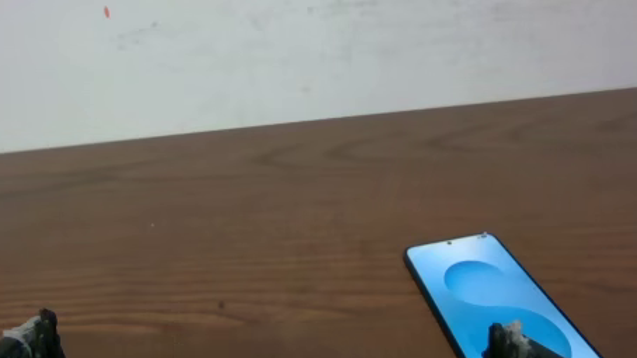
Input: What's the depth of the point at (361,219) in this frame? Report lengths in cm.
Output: The depth of the point at (361,219) is 41.5cm.
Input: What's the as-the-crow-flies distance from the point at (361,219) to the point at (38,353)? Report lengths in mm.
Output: As the crow flies, the point at (361,219) to the point at (38,353) is 342mm.
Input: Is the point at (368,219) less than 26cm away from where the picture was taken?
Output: no
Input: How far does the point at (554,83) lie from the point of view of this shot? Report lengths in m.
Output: Seen from the camera, the point at (554,83) lies at a depth of 0.626m.
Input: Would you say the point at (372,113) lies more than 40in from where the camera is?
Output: no
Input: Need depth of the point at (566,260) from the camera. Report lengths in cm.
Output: Along the camera's viewing axis, the point at (566,260) is 35.4cm out.
